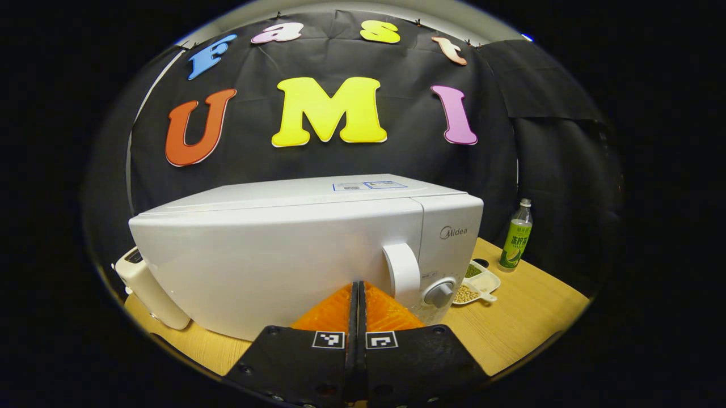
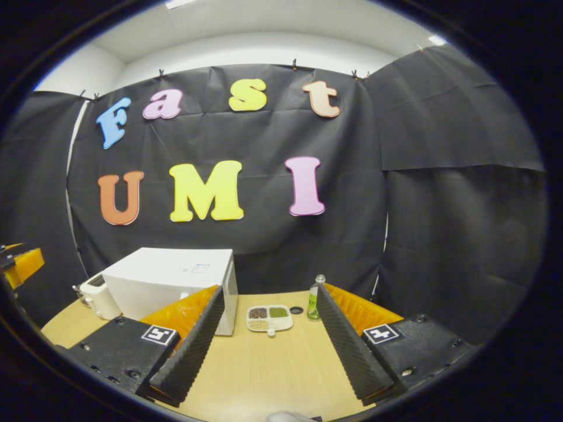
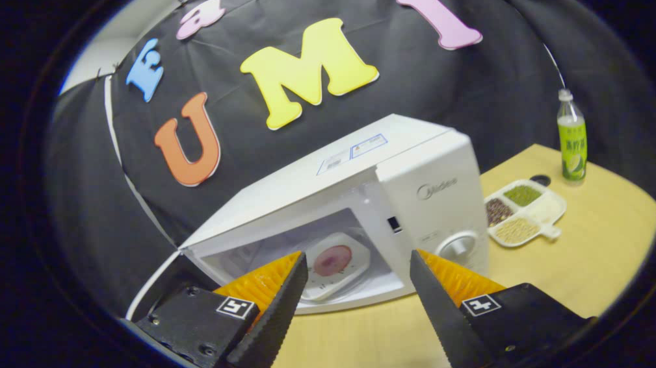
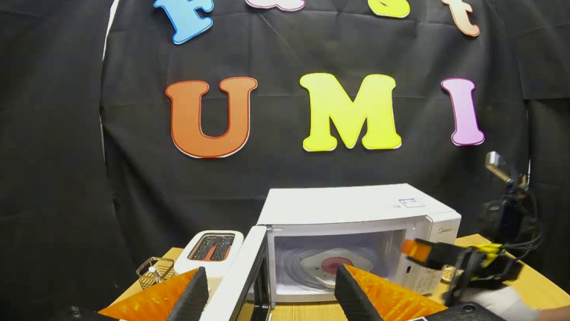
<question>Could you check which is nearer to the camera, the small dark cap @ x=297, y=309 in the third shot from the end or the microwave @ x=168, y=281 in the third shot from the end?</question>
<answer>the microwave</answer>
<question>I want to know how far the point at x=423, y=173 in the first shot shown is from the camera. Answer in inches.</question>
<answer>20.9 inches</answer>
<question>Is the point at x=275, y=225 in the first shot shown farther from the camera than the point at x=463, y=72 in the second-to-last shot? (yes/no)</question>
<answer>no</answer>
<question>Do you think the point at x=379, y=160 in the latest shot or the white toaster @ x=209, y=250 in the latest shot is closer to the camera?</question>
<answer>the white toaster @ x=209, y=250 in the latest shot</answer>
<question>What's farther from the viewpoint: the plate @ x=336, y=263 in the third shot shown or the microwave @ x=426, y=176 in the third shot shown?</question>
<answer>the plate</answer>
